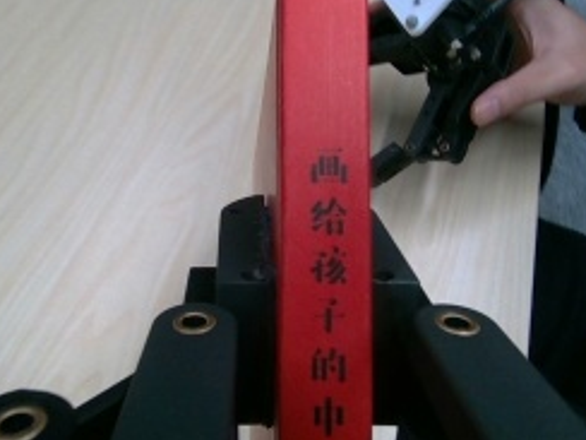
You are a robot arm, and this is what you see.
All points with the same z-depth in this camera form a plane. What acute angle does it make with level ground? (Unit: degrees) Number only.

32

